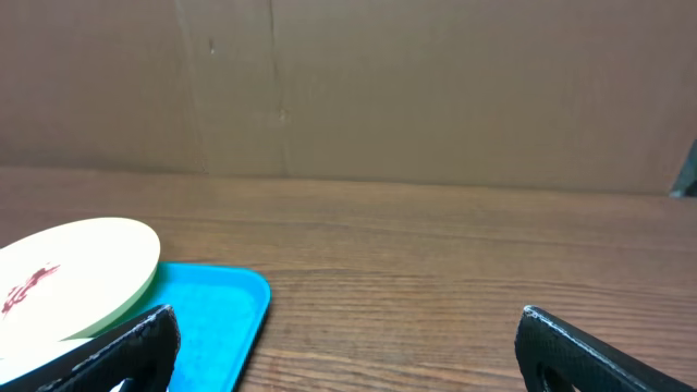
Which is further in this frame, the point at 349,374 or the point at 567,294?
the point at 567,294

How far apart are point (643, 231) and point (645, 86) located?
0.707ft

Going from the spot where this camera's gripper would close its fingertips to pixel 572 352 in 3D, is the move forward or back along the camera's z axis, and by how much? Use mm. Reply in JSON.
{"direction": "back", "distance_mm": 23}

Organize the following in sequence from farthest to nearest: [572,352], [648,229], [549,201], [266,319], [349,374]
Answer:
[549,201] > [648,229] > [266,319] > [349,374] > [572,352]

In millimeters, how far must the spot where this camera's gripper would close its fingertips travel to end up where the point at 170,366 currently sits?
47

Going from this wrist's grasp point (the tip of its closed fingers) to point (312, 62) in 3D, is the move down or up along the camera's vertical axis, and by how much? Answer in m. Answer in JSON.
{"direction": "up", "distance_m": 0.242}

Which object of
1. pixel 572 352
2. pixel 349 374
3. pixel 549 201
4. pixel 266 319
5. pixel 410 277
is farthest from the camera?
pixel 549 201

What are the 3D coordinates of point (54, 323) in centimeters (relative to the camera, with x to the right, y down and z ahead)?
(-26.7, 11.9, 32.1)

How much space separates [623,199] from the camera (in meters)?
0.58

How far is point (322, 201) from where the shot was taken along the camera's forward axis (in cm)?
56.8

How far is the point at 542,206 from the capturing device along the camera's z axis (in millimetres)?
554

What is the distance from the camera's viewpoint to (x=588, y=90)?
0.53 meters

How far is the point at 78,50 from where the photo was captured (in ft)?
1.91

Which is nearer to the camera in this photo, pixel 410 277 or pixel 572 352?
pixel 572 352

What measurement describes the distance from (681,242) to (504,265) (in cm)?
25.9

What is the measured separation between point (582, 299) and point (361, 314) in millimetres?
231

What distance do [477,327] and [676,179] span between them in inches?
20.25

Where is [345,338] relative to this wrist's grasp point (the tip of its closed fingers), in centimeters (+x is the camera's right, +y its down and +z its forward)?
(0.1, 9.5, 22.5)

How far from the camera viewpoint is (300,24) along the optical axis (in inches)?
20.84

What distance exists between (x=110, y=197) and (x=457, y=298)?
1.829 ft

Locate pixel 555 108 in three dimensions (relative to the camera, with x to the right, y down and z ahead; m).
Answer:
(0.329, -0.135, 0.548)

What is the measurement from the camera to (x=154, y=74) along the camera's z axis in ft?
1.93

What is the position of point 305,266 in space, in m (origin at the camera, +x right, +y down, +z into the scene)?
(-0.047, 0.084, 0.416)

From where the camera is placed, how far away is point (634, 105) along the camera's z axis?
53.2 centimetres

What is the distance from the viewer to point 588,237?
1.550 feet

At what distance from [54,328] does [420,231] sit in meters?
0.41

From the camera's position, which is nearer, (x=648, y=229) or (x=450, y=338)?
(x=450, y=338)
